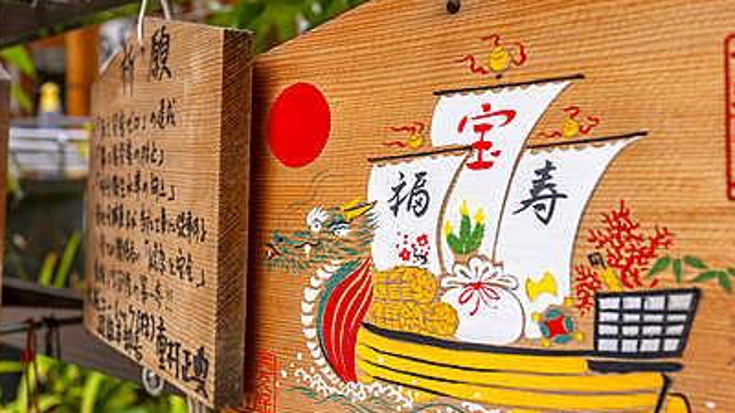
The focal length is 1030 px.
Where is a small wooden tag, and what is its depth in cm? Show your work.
Position in the image: (171, 206)
Endpoints: (171, 22), (186, 393)
Apparent size = sqrt((186 - 171)^2 + (393 - 22)^2) = 371 px
True size ≈ 9.9 cm
Distance from the camera = focal length * true size / apparent size = 1030 * 9.9 / 371 = 27.5 cm
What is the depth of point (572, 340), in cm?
19.0
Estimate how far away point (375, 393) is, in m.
0.225
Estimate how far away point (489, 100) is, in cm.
20.6
